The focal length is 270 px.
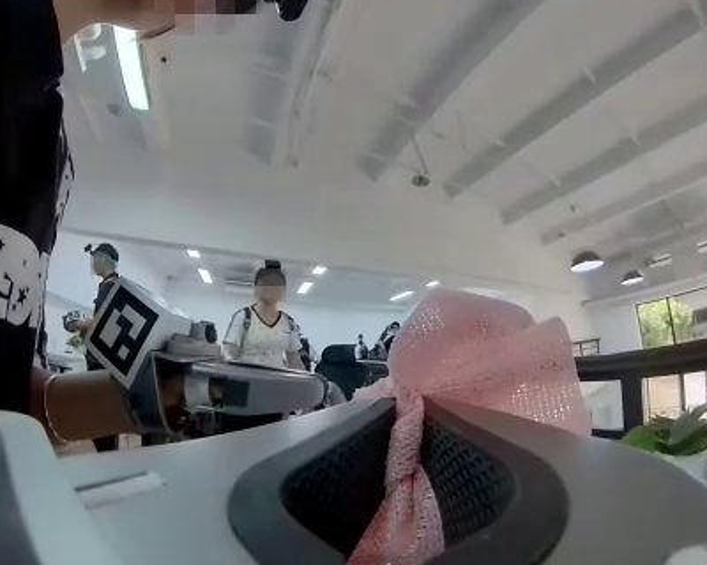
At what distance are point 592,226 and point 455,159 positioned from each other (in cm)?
367.2

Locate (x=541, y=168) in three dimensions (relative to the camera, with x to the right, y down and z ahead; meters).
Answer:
(3.005, -1.858, 3.437)

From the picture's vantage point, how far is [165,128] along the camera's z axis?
2.574 meters

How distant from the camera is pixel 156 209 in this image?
9.375 ft

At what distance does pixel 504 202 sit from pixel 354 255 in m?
3.251

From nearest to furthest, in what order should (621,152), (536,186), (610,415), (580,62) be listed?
1. (580,62)
2. (621,152)
3. (536,186)
4. (610,415)

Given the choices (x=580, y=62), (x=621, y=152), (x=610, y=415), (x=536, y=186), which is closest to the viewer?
(x=580, y=62)

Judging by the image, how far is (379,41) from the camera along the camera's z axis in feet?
6.313

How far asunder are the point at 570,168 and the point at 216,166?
17.502 feet

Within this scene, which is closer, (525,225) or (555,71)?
(555,71)

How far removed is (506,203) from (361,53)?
13.033ft

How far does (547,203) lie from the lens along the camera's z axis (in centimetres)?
393.1

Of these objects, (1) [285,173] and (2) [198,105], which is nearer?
(2) [198,105]

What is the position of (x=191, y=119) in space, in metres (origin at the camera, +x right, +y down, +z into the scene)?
(-1.934, -1.830, 2.628)

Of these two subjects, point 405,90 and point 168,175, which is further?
point 168,175

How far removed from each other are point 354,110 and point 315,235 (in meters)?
1.629

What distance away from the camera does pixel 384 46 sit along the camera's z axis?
6.471 feet

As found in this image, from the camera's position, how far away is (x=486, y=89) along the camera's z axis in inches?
91.76

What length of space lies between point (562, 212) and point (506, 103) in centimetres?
320.3

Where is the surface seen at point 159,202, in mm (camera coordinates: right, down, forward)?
(-2358, -920, 2878)

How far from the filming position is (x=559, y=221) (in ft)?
15.299

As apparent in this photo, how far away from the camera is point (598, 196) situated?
11.817 ft

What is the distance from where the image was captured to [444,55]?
1.992m
